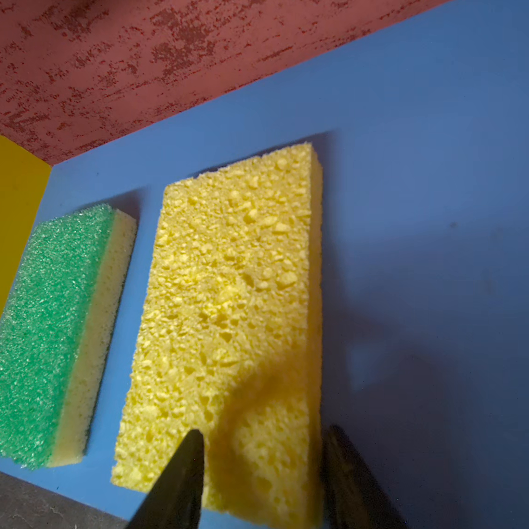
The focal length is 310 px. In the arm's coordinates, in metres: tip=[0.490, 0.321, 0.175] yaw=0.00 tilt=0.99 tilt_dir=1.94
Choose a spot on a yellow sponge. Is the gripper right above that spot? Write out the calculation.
Yellow sponge: at (233, 298)
Spot straight below the gripper: (255, 447)
Offset right in the picture: about -0.007 m
Offset up in the picture: about 0.045 m
Picture right, in the arm's axes = (cos(yaw), sin(yaw)) = (cos(0.00), sin(0.00)) = (1.000, 0.000)
Picture up, in the arm's axes = (-sin(yaw), cos(yaw)) = (0.000, 1.000)
Move = offset right * picture right + offset up * picture up = -0.007 * (1.000, 0.000) + 0.045 * (0.000, 1.000) = (-0.007, 0.045) m
Goal = tip + move = (0.490, 0.321) + (-0.007, 0.045) = (0.483, 0.366) m
Length of the move = sqrt((-0.007)^2 + 0.045^2) = 0.046 m
Lined up (within 0.02 m)? 0.046 >= 0.02, so no
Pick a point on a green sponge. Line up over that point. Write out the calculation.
Green sponge: at (45, 336)
Spot straight below the gripper: (255, 447)
Offset right in the picture: about -0.112 m
Offset up in the picture: about 0.043 m
Picture right, in the arm's axes = (cos(yaw), sin(yaw)) = (cos(0.00), sin(0.00)) = (1.000, 0.000)
Picture up, in the arm's axes = (-sin(yaw), cos(yaw)) = (0.000, 1.000)
Move = offset right * picture right + offset up * picture up = -0.112 * (1.000, 0.000) + 0.043 * (0.000, 1.000) = (-0.112, 0.043) m
Goal = tip + move = (0.490, 0.321) + (-0.112, 0.043) = (0.378, 0.364) m
Length of the move = sqrt((-0.112)^2 + 0.043^2) = 0.120 m
Lined up before moving (within 0.02 m)? 0.120 >= 0.02, so no
